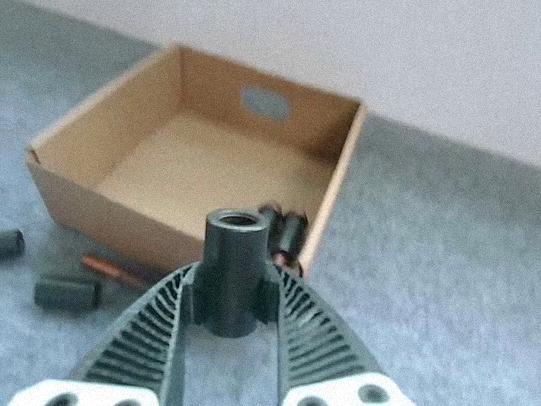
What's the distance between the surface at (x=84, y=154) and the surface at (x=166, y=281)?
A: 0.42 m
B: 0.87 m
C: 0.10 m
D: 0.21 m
D: 0.21 m
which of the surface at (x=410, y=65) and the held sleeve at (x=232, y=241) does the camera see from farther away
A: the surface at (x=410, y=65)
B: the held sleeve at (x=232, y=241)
A: the surface at (x=410, y=65)
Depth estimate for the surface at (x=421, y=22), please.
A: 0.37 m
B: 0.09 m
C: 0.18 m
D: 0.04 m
A: 0.37 m
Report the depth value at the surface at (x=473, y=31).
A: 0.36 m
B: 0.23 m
A: 0.36 m
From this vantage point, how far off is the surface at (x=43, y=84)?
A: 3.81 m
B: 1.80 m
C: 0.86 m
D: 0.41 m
D: 0.41 m
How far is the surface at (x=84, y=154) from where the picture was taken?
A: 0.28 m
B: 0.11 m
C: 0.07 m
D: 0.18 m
A: 0.28 m
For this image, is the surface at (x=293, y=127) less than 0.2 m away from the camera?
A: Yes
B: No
B: No
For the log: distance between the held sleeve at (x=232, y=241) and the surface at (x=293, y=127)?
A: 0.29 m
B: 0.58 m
A: 0.29 m
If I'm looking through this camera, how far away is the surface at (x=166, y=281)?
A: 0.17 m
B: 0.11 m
B: 0.11 m
